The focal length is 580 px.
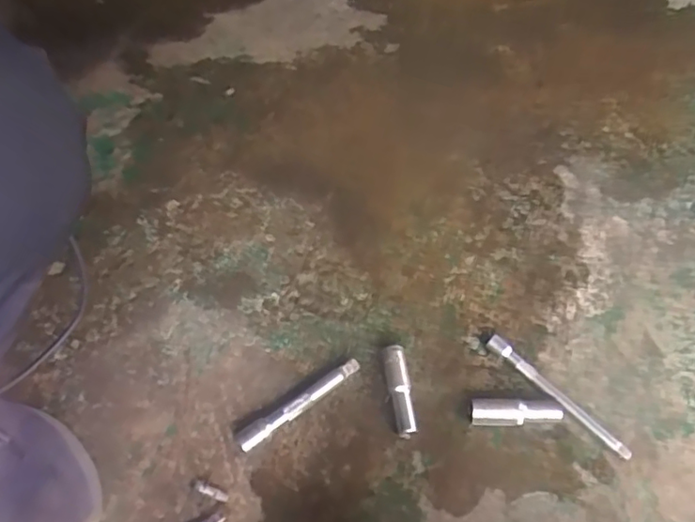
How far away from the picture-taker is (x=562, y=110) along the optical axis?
73.4 centimetres

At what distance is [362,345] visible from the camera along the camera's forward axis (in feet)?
1.82

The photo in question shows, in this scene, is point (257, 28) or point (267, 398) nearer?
point (267, 398)

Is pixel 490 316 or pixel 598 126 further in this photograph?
pixel 598 126

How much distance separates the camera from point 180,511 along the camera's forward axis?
1.566ft

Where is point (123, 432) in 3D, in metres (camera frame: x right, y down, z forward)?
(-0.198, 0.152, 0.509)

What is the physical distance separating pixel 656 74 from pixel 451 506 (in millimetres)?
639

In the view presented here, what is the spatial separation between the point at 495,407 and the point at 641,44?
0.60 meters

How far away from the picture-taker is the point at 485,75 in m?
0.76

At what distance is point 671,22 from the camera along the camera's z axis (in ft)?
2.70

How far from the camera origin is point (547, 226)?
2.065 ft

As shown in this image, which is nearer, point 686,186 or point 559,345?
point 559,345

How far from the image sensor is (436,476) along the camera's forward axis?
0.49 meters

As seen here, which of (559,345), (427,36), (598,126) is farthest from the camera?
(427,36)

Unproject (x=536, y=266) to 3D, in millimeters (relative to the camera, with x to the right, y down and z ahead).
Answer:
(197, 5, 600)

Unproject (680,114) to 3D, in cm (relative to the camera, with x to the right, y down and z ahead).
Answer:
(41.3, -18.2, 71.3)

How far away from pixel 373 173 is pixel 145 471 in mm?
399

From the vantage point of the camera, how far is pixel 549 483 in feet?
1.61

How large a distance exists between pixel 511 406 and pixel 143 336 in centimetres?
34.9

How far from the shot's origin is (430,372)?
542 millimetres

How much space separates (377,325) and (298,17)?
19.67 inches

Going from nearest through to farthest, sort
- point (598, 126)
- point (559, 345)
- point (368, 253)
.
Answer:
point (559, 345), point (368, 253), point (598, 126)

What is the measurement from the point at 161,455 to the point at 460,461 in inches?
10.24
